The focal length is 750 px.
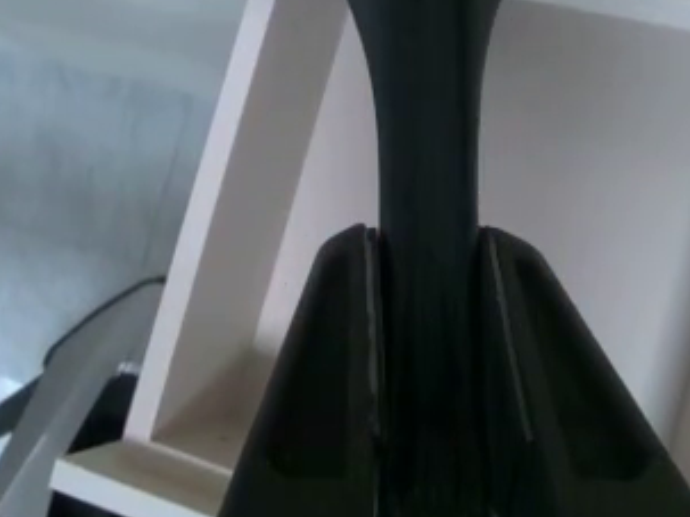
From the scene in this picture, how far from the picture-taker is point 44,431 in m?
0.782

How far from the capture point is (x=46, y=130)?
107.2 centimetres

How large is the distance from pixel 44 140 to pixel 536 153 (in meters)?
0.776

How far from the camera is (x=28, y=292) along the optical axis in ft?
3.602

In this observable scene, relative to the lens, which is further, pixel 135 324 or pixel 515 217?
pixel 135 324

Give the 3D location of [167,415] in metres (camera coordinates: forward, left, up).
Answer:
(0.492, 0.116, -0.103)

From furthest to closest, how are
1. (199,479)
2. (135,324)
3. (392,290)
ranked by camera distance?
(135,324)
(199,479)
(392,290)

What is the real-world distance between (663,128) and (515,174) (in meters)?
0.110

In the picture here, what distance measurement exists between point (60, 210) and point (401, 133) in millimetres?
1034

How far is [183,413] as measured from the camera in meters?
0.513

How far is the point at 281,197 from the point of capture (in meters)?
0.566

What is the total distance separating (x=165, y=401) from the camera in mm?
483

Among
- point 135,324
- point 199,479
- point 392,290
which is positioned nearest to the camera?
point 392,290

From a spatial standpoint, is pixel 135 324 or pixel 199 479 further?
pixel 135 324

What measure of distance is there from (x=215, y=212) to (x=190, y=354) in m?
0.100

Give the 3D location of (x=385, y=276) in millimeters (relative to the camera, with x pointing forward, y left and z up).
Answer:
(125, -7, -3)

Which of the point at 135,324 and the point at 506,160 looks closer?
the point at 506,160

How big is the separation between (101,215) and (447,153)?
99.7 cm

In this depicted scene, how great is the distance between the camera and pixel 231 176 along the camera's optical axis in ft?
1.547

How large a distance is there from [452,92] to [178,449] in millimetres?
401

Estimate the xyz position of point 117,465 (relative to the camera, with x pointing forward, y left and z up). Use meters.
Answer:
(0.453, 0.137, -0.126)

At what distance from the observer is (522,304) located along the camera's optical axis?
0.376 feet

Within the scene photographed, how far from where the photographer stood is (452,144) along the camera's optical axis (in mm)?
128
